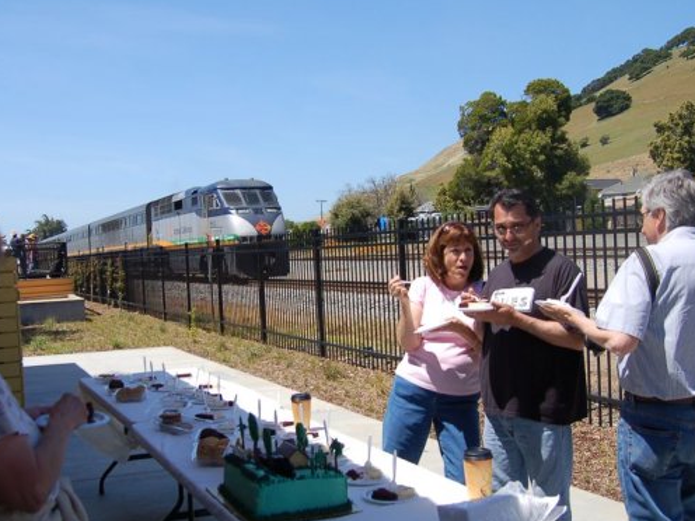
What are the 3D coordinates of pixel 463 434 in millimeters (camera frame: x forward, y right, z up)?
(3977, 566, -861)

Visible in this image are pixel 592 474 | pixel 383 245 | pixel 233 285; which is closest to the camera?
pixel 592 474

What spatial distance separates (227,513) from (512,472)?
147cm

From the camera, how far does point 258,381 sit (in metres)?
9.42

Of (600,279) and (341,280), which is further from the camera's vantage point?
(600,279)

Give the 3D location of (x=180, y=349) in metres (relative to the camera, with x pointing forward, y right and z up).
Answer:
(12.81, -2.75, -1.46)

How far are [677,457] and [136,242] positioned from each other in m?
32.8

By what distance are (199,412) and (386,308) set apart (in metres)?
7.14

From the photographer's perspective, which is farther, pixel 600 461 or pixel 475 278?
pixel 600 461

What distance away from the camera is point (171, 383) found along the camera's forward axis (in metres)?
5.06

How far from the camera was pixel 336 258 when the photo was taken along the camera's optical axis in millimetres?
10687

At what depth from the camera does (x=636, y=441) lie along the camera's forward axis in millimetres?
2937

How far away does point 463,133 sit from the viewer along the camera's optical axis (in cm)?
7277

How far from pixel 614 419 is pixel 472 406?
3.52 meters

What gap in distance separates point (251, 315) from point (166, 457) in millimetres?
10291

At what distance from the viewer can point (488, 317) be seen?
10.9 feet

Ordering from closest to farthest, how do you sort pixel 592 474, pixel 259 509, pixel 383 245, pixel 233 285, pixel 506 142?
pixel 259 509 → pixel 592 474 → pixel 383 245 → pixel 233 285 → pixel 506 142

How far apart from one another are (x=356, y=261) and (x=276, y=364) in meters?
1.91

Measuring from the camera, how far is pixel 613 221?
663cm

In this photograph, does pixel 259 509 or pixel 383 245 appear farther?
pixel 383 245

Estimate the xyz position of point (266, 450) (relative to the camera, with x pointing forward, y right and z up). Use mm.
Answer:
(2761, -283, -663)

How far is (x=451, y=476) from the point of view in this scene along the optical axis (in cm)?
402

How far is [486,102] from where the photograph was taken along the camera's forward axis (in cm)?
7017
